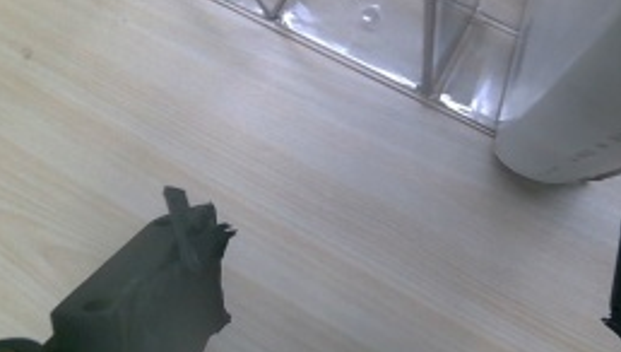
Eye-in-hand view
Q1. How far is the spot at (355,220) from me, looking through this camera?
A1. About 23.1cm from the camera.

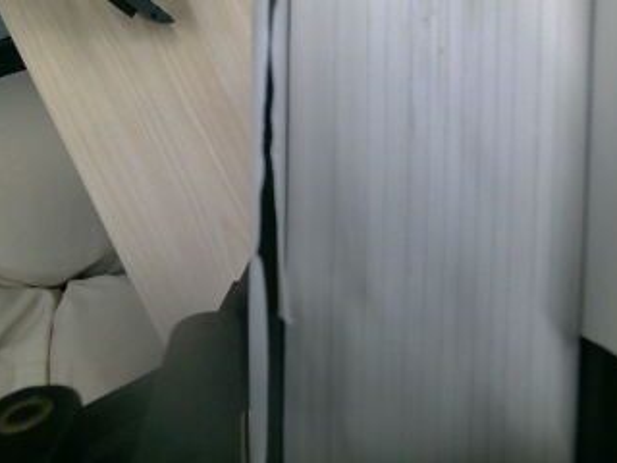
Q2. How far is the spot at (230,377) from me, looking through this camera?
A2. About 6.3cm from the camera.

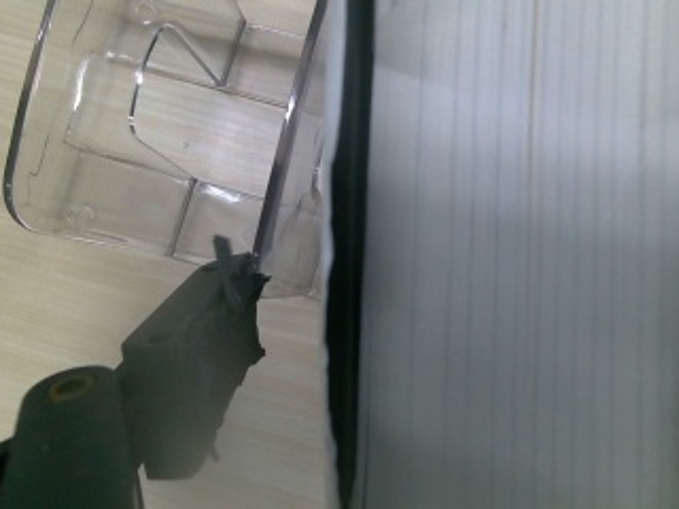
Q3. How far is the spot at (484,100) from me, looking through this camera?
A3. About 6.8cm from the camera.

